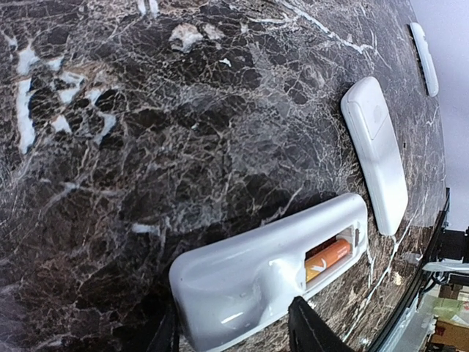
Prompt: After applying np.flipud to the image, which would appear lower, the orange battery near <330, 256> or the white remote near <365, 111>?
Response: the white remote

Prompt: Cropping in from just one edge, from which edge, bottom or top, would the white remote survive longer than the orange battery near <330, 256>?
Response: bottom

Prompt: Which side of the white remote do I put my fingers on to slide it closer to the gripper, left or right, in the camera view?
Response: right

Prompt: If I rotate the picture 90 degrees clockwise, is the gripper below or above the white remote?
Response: above

